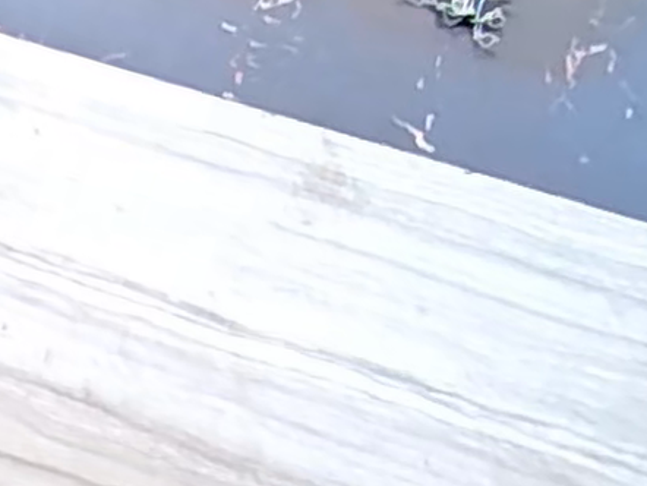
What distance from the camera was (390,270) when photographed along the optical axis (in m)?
0.54

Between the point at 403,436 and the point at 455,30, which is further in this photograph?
the point at 455,30

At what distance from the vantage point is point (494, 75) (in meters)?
0.63

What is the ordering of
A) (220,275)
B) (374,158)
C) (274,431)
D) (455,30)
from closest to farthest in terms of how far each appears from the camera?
(274,431), (220,275), (374,158), (455,30)

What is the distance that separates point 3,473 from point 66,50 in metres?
0.27

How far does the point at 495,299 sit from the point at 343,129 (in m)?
0.13

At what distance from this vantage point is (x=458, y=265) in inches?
21.41

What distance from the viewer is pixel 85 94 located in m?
0.60

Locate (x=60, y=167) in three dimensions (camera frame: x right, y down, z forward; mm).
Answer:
(-146, -42, 568)

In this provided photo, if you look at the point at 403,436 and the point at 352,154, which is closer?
the point at 403,436

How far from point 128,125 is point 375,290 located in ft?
0.57

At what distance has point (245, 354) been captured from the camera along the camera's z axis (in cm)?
50.5

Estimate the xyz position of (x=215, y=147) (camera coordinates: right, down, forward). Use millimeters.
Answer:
(-61, -54, 584)

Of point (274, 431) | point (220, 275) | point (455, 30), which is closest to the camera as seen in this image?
point (274, 431)

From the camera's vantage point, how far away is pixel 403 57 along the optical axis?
0.63 meters

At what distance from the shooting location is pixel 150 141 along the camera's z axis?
1.910ft

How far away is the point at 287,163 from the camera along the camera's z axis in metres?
0.58

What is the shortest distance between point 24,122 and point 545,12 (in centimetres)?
32.7

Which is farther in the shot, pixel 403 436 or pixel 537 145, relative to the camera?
pixel 537 145

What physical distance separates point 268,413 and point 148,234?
12.0 centimetres

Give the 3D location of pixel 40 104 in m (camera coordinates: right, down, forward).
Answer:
(-0.164, -0.080, 0.590)

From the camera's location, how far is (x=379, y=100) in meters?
0.60

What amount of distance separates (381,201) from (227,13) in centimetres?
16.9
